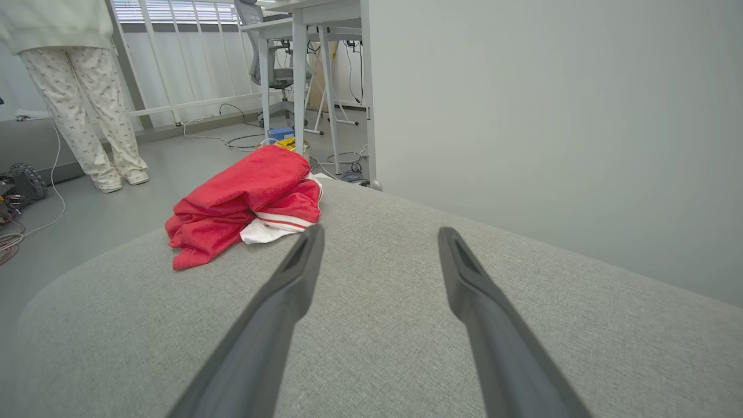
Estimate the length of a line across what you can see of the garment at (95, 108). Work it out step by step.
True size ≈ 33.7 cm
Edges: (59, 129), (122, 94)
Size in pixels = sqrt((122 - 59)^2 + (129 - 94)^2) = 72 px
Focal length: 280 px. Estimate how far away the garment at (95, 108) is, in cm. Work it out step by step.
Distance from the camera = focal length * true size / size in pixels = 280 * 33.7 / 72 = 131.1 cm
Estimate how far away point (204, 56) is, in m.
2.609
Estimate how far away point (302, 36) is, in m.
1.053
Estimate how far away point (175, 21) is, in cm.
235.3
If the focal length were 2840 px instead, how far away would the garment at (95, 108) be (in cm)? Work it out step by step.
Distance from the camera = focal length * true size / size in pixels = 2840 * 33.7 / 72 = 1329.3 cm
